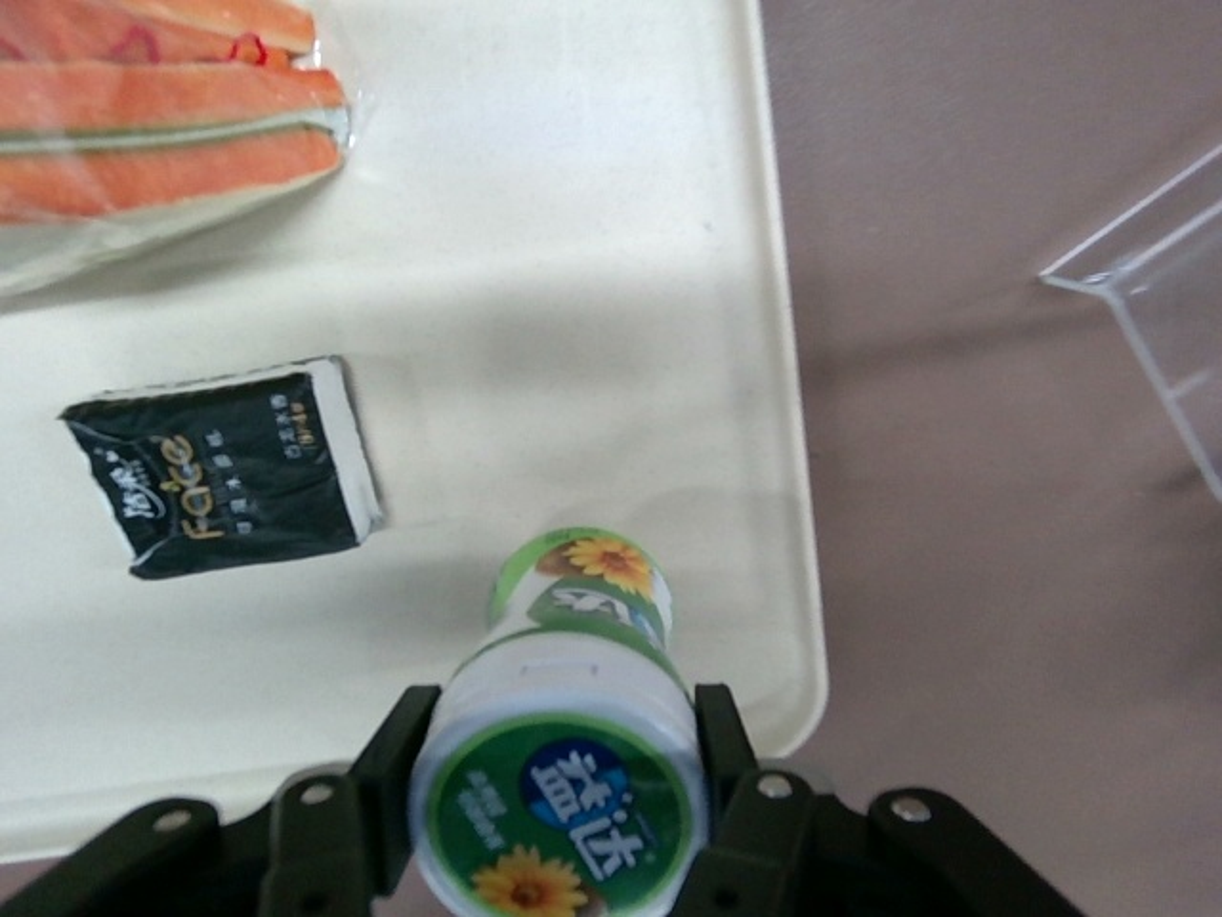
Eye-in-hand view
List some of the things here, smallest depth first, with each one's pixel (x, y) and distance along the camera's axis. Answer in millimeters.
- black tissue packet: [270, 465]; 202 mm
- clear plastic container: [1158, 266]; 209 mm
- white tray: [545, 262]; 211 mm

